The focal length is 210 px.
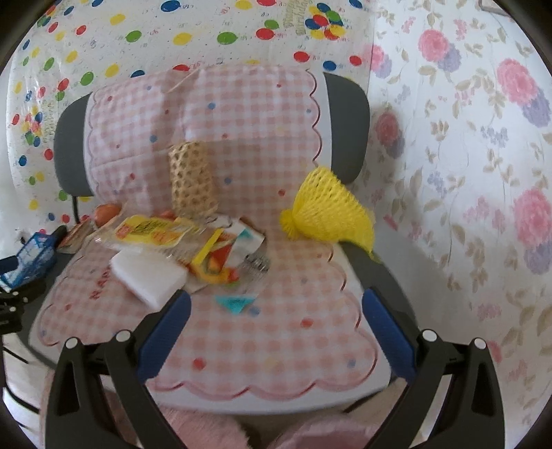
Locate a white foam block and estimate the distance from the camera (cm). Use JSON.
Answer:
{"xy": [148, 275], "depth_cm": 23.9}

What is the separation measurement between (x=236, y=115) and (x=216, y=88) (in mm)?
77

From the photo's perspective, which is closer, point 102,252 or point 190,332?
point 190,332

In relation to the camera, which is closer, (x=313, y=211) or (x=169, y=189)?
(x=313, y=211)

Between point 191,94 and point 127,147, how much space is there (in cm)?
17.3

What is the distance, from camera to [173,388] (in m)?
0.175

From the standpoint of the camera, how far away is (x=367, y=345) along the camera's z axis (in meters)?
0.230

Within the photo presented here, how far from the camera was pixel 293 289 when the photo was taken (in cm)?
31.4

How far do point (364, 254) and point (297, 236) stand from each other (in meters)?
0.138

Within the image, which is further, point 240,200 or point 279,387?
point 240,200

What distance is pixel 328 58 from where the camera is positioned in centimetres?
46.7

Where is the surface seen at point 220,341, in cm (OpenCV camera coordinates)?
(-6.7, 13.2, 23.1)

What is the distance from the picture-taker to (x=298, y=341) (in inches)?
9.51

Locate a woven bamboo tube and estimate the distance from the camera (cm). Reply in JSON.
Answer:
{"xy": [191, 180], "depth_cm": 33.8}

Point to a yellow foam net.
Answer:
(328, 214)

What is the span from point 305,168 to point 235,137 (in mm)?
156

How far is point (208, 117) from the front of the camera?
355 millimetres

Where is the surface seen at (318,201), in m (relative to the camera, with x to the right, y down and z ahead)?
(0.074, -0.053, 0.354)

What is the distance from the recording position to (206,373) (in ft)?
0.635

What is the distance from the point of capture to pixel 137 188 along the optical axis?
38.9 cm

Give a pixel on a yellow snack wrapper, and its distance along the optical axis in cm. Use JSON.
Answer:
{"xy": [152, 233], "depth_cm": 27.6}

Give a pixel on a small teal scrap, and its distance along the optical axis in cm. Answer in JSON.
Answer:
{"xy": [236, 303], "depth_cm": 28.0}
